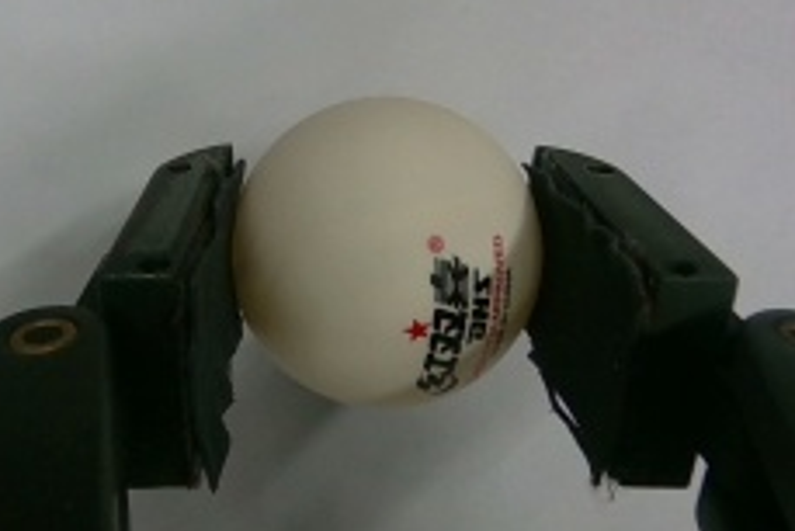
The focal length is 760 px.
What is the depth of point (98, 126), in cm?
14.6
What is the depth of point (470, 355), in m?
0.073
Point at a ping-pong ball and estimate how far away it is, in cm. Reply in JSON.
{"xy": [387, 213], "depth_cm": 7.1}
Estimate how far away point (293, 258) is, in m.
0.074
